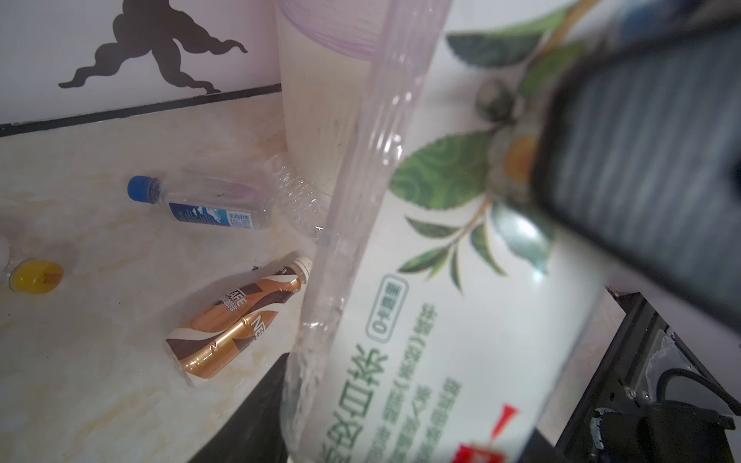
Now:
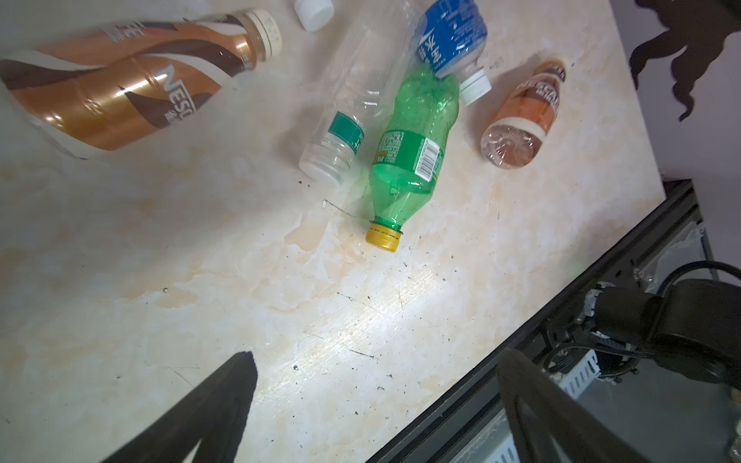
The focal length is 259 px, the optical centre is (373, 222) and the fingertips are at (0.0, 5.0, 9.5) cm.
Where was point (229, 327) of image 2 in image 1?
out of view
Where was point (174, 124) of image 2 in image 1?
[250, 344]
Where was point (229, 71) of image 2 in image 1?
[286, 301]
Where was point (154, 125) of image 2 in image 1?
[240, 351]
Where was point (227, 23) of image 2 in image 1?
[286, 274]
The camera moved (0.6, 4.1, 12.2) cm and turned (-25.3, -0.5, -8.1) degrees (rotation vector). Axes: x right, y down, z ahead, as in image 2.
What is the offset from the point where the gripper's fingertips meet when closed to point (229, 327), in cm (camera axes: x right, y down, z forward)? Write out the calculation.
Match in image 1: out of view, so can't triangulate
Depth ≈ 22.3 cm
Right of the camera ≈ -12.4 cm
Down from the camera ≈ 8.5 cm
Offset = (right, down, depth) - fingertips = (-12.4, 8.5, 22.3) - (0.0, 5.0, 9.5) = (-12.4, 3.5, 12.8) cm
Between the fingers? no
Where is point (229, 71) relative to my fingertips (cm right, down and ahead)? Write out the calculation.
Match in image 1: (286, 301)
Lens distortion: small, but non-square pixels can throw off triangulation
Depth ≈ 20.1 cm
Right of the camera ≈ -11.2 cm
Down from the camera ≈ -11.0 cm
Offset = (right, down, depth) - fingertips = (-11.2, -11.0, 20.1) - (0.0, 5.0, 9.5) = (-11.2, -16.0, 10.6) cm
Between the fingers? no
